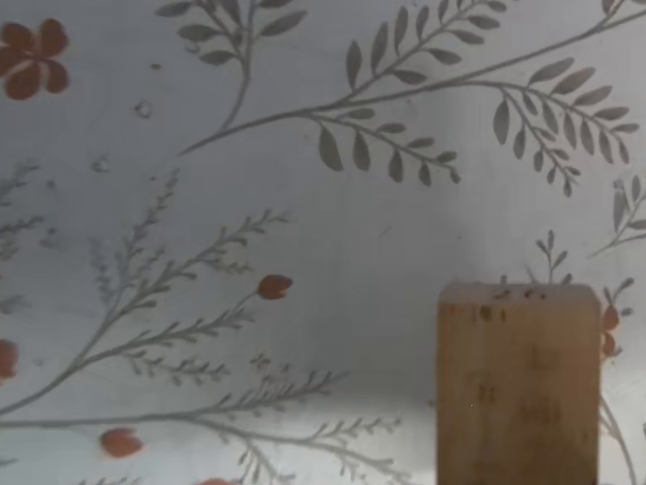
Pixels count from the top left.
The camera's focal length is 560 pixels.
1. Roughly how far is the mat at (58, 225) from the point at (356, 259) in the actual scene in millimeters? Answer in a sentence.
It's about 62 millimeters.
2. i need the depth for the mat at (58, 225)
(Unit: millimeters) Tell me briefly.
Somewhere near 145 millimeters.
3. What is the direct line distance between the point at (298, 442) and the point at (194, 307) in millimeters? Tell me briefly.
Approximately 37 millimeters.
